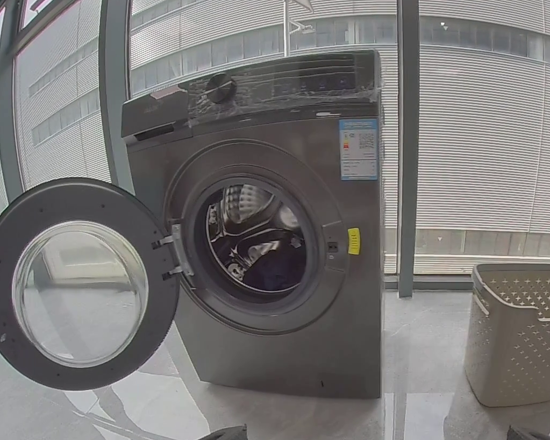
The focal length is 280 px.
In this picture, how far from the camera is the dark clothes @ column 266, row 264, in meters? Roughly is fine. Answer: 0.70
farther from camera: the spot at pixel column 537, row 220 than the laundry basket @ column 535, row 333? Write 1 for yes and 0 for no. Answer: 1
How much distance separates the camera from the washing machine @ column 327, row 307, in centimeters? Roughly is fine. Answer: 60
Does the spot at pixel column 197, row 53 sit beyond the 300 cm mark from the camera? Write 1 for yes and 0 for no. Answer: 0
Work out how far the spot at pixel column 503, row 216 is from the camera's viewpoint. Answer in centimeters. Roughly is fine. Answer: 101
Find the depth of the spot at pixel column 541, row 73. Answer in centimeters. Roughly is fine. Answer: 80
